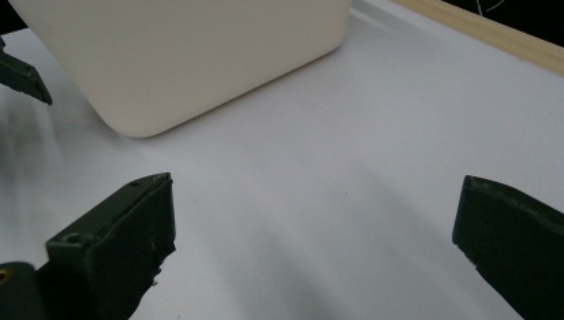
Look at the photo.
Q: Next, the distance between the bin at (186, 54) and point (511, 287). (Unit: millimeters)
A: approx. 212 mm
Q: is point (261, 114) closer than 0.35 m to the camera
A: yes
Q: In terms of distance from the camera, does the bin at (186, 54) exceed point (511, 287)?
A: yes
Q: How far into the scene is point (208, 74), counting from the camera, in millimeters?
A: approx. 230 mm
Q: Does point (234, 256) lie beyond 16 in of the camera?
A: no
